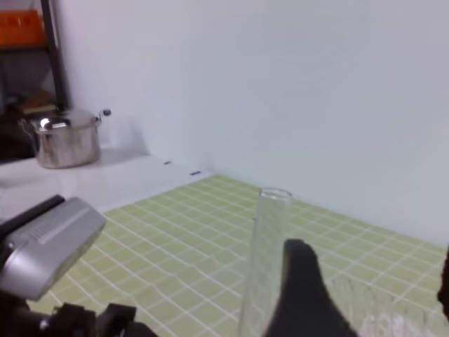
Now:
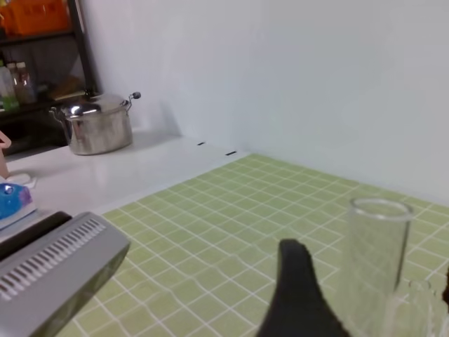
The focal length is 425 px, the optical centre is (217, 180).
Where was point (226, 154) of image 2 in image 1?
[190, 174]
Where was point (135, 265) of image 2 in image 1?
[98, 272]
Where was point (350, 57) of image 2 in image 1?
[306, 91]
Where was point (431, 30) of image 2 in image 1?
[375, 72]
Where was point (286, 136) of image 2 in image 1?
[247, 159]
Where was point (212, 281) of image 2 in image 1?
[171, 289]
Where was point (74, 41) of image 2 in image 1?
[47, 55]
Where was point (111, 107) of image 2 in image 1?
[81, 123]
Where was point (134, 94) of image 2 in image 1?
[104, 111]
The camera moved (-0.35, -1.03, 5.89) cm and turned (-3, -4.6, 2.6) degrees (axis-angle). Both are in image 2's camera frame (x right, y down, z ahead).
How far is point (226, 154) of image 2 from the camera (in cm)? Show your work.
Same point in image 1: (190, 174)
Lens distortion: small
Without the rotation = (190, 174) rotated by (3, 4.6, -2.6) degrees = (223, 152)
Shift in x = 223 - 226 = -3 px, too small to triangulate
Estimated depth ≈ 116.2 cm
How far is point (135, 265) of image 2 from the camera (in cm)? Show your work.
Same point in image 1: (98, 272)
Lens distortion: small
Without the rotation = (98, 272) rotated by (3, 4.6, -2.6) degrees = (139, 252)
Shift in y = 252 - 265 = -13 px
Pixels from centre = 252 - 180 = 72 px
Depth = (focal length * move down - pixels from centre * move ahead) / shift = (425 * (-1.03) - 72 * 5.89) / (-13) = (-437.75 - 424.08) / (-13) = -861.83 / (-13) = 66.3 cm
